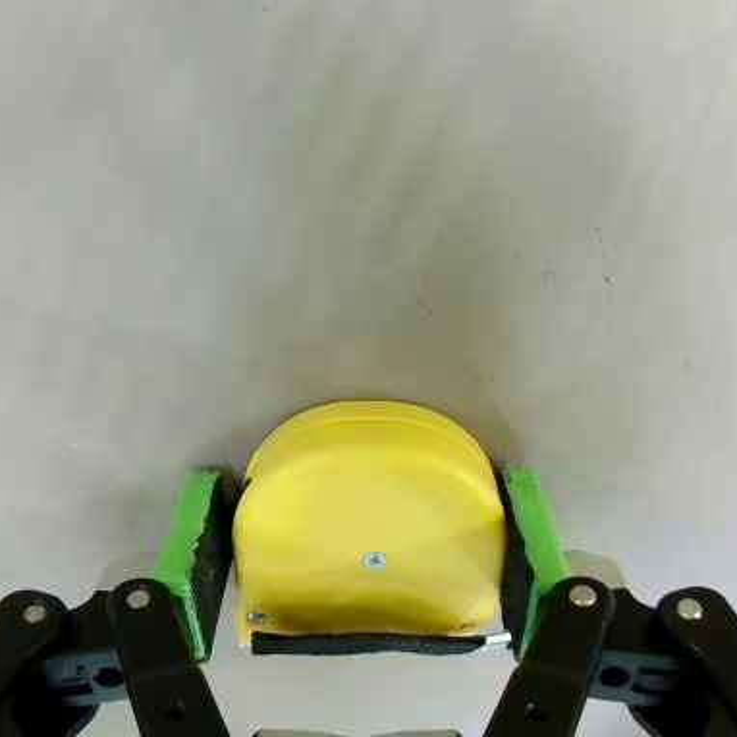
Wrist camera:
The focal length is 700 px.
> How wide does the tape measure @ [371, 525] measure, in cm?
around 4.9 cm
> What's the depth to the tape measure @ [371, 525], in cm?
around 12.1 cm
